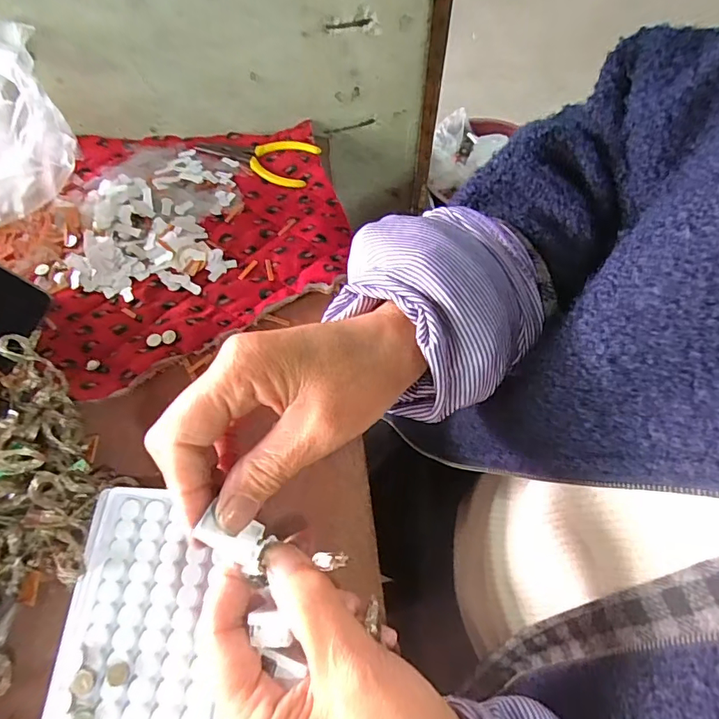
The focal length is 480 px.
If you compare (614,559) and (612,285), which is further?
(614,559)

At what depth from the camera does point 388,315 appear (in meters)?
0.238

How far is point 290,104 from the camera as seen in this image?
1.586ft

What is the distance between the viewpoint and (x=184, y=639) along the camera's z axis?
271 millimetres

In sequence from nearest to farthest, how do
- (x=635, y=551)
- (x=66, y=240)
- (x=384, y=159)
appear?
1. (x=635, y=551)
2. (x=66, y=240)
3. (x=384, y=159)

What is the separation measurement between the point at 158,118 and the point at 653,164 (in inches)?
17.40

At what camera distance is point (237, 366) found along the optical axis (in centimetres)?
20.2

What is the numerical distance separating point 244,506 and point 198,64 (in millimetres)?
415

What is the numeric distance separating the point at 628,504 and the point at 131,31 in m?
0.510

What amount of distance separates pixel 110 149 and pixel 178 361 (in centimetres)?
26.5

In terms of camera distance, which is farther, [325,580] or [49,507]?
[49,507]

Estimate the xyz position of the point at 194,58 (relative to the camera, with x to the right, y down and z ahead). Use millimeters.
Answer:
(-148, -271, 432)

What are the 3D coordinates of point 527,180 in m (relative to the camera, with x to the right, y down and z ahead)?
(0.100, -0.107, 0.286)

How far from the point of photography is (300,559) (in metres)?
0.211

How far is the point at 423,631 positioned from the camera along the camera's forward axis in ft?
1.609

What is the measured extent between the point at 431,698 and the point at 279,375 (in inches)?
5.61

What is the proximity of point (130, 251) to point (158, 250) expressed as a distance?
25mm

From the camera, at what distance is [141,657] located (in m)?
0.268

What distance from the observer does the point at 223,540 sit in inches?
8.16

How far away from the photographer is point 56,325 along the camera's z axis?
1.307 ft

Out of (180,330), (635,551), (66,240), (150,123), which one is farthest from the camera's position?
(150,123)

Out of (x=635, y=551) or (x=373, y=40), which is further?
(x=373, y=40)

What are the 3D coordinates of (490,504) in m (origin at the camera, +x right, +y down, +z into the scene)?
(0.105, 0.116, 0.385)
